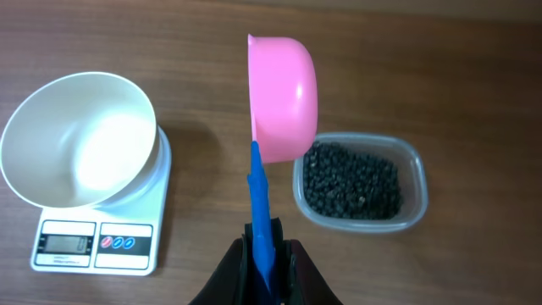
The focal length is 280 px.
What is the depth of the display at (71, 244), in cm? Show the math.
Real span: about 4.8 cm
Opposite edges: (47, 243), (86, 245)
Span in the image = sqrt((86 - 47)^2 + (245 - 243)^2) = 39 px
Depth = focal length * real span / span in the image = 280 * 4.8 / 39 = 34.5 cm
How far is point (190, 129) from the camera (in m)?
0.424
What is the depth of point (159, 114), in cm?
43.1
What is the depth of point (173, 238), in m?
0.369
